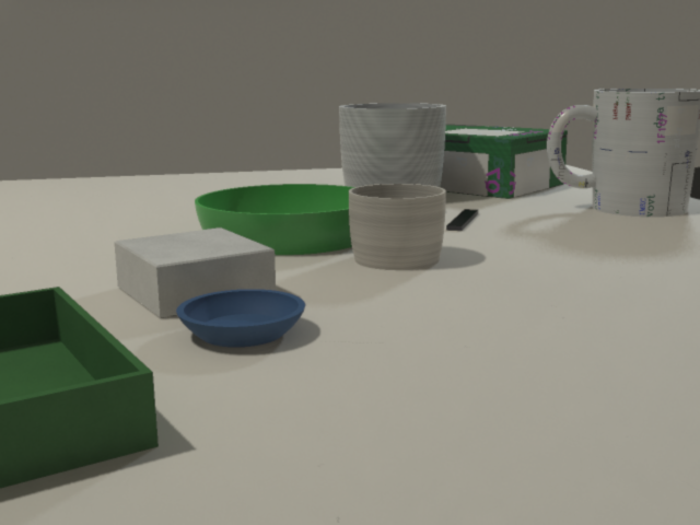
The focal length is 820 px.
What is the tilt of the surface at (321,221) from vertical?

about 8°

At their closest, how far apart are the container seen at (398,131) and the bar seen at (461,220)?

about 0.044 m

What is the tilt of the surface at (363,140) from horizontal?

about 88°

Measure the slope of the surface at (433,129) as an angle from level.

about 89°

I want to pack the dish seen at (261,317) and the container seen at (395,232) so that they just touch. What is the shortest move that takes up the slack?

about 0.091 m

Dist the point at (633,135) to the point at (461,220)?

about 0.133 m

